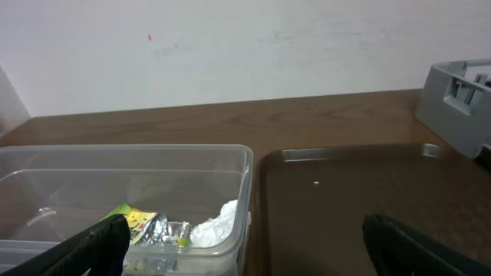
Quick one: lateral offset from the jaws to the brown serving tray @ x=416, y=182?
=> Right 229 millimeters.
Going 300 millimeters along the direction the fingers point: short of the brown serving tray @ x=416, y=182 still?
=> No.
